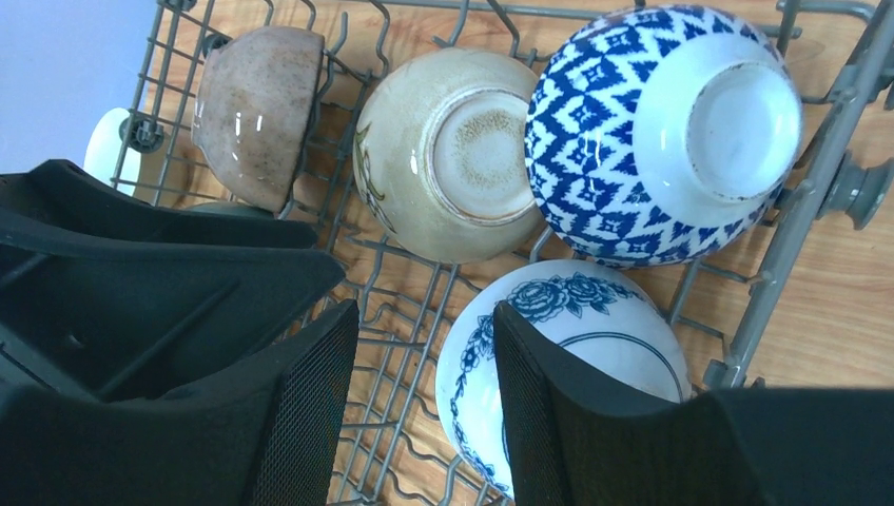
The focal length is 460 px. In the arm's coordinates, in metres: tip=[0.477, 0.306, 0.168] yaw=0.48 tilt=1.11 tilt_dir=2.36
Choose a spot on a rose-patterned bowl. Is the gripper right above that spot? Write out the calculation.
Rose-patterned bowl: pixel (569, 306)
Where the gripper would land: (557, 314)
Gap right in the picture ≈ 0.033 m
Gap up in the picture ≈ 0.002 m
Picture right, in the arm's axes = (cos(yaw), sin(yaw)) = (cos(0.48), sin(0.48)) = (0.887, 0.462)
Picture up, in the arm's axes = (-sin(yaw), cos(yaw)) = (-0.462, 0.887)
Move = gap right × picture right + gap up × picture up = 0.033 × (0.887, 0.462) + 0.002 × (-0.462, 0.887) = (0.028, 0.017) m
Goal = tip + move = (0.477, 0.306) + (0.028, 0.017) = (0.505, 0.323) m
Distance to move = √(0.028² + 0.017²) = 0.033 m
Lined up (within 0.02 m)? 0.033 ≥ 0.02, so no
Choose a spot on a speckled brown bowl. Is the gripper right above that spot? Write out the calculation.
Speckled brown bowl: pixel (258, 105)
Where the gripper would land: (557, 314)
Gap right in the picture ≈ -0.138 m
Gap up in the picture ≈ 0.120 m
Picture right, in the arm's axes = (cos(yaw), sin(yaw)) = (cos(0.48), sin(0.48)) = (0.887, 0.462)
Picture up, in the arm's axes = (-sin(yaw), cos(yaw)) = (-0.462, 0.887)
Move = gap right × picture right + gap up × picture up = -0.138 × (0.887, 0.462) + 0.120 × (-0.462, 0.887) = (-0.178, 0.043) m
Goal = tip + move = (0.477, 0.306) + (-0.178, 0.043) = (0.299, 0.349) m
Distance to move = √((-0.178)² + 0.043²) = 0.183 m
Lined up (within 0.02 m)? 0.183 ≥ 0.02, so no
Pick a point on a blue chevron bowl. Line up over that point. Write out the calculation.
Blue chevron bowl: pixel (654, 127)
Where the gripper would land: (557, 314)
Gap right in the picture ≈ 0.069 m
Gap up in the picture ≈ 0.062 m
Picture right, in the arm's axes = (cos(yaw), sin(yaw)) = (cos(0.48), sin(0.48)) = (0.887, 0.462)
Picture up, in the arm's axes = (-sin(yaw), cos(yaw)) = (-0.462, 0.887)
Move = gap right × picture right + gap up × picture up = 0.069 × (0.887, 0.462) + 0.062 × (-0.462, 0.887) = (0.033, 0.087) m
Goal = tip + move = (0.477, 0.306) + (0.033, 0.087) = (0.510, 0.393) m
Distance to move = √(0.033² + 0.087²) = 0.093 m
Already lined up (within 0.02 m)? 0.093 ≥ 0.02, so no
